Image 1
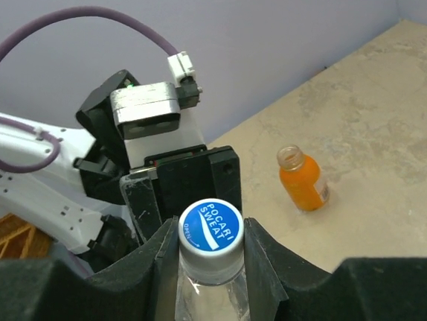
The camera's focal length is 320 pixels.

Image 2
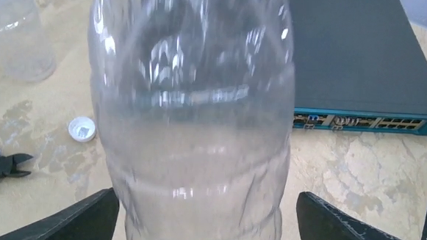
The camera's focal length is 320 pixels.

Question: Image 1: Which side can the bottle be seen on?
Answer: right

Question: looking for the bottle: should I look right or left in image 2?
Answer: left

